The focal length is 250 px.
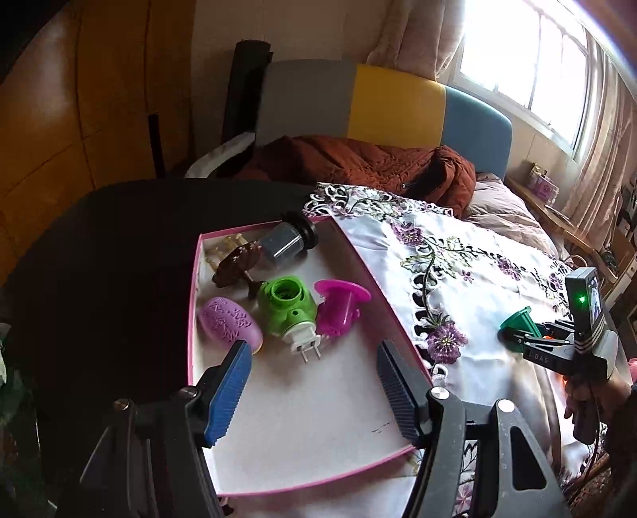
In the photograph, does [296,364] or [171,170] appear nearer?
[296,364]

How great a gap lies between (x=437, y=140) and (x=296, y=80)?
60.8cm

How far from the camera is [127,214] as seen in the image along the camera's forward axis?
1.234 feet

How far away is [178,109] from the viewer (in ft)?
2.954

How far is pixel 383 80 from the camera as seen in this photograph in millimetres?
691

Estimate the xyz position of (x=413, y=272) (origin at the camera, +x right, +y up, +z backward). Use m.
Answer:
(0.142, 0.008, -0.326)

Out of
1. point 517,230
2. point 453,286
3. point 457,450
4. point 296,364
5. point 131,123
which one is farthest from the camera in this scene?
point 131,123

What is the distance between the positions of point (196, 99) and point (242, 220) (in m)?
1.220

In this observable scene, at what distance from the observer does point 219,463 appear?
0.460ft

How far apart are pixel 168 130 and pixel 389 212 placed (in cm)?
114.4

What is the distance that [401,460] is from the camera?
152 mm

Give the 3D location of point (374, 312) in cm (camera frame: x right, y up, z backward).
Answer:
(6.4, -3.6, -25.2)

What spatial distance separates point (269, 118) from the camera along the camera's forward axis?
831 millimetres

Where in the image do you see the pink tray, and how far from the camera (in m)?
(303, 403), 0.186 m

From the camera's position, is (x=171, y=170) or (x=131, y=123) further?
(x=171, y=170)

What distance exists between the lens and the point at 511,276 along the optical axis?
13.80 inches

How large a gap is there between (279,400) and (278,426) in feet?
0.078

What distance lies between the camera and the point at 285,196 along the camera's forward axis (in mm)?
440
